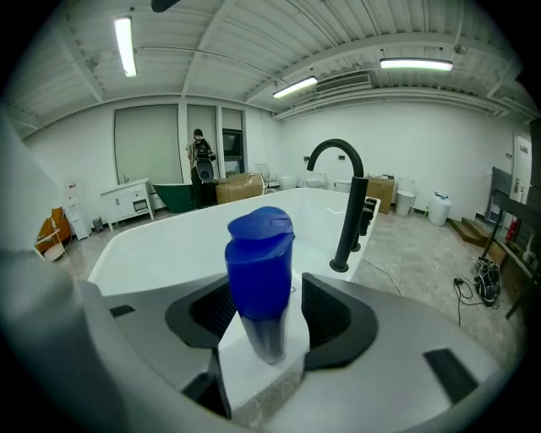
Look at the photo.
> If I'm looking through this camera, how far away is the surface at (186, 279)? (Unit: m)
0.582 meters
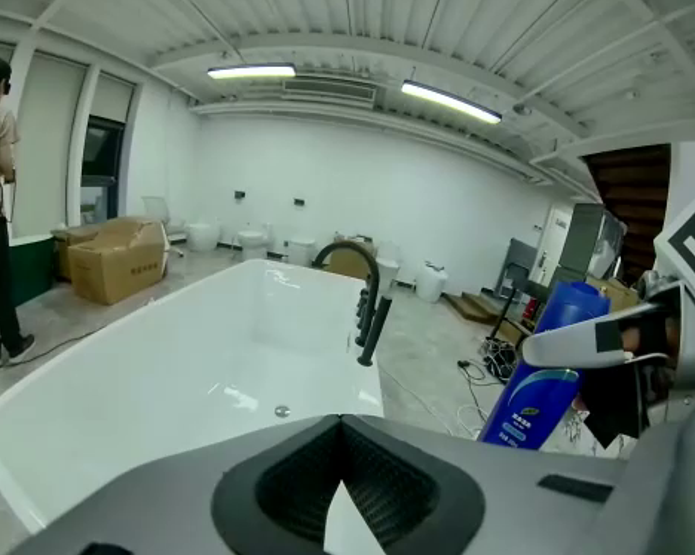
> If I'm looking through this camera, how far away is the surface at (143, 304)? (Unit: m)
1.464 meters
